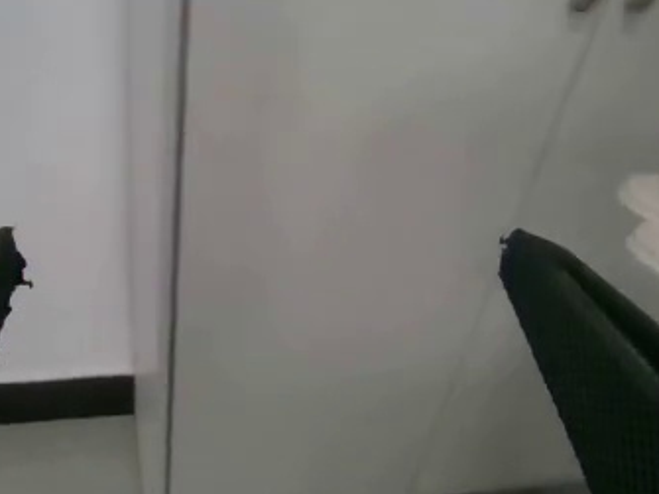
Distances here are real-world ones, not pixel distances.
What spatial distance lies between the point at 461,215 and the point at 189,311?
7.74 inches

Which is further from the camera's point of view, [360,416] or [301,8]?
[360,416]

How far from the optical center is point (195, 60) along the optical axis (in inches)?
13.02

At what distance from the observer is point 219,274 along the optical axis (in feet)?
1.352

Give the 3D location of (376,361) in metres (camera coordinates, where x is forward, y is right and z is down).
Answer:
(0.518, 0.035, 0.091)

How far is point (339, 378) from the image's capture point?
0.515 m

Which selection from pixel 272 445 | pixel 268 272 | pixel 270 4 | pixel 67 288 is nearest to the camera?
pixel 270 4

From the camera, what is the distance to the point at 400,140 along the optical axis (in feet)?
1.341

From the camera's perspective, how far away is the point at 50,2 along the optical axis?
53.1cm

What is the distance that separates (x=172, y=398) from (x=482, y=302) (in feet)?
0.820

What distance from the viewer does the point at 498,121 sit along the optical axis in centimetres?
42.9

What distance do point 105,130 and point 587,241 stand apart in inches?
17.00

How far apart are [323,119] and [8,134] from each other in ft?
1.174

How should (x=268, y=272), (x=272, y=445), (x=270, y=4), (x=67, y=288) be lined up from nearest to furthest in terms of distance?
1. (x=270, y=4)
2. (x=268, y=272)
3. (x=272, y=445)
4. (x=67, y=288)

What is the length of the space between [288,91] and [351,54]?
4.0 cm

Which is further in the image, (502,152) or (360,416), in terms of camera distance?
(360,416)

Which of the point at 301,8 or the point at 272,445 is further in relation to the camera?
the point at 272,445

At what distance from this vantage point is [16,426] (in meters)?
0.728

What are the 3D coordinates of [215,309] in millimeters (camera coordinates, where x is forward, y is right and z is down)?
(427, -78, 43)

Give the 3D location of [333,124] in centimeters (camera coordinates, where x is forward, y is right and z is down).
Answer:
(38.4, 0.0, -7.1)

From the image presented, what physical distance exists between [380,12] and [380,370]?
0.923 ft

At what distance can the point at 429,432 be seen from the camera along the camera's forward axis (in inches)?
23.91

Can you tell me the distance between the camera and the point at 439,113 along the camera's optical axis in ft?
1.342
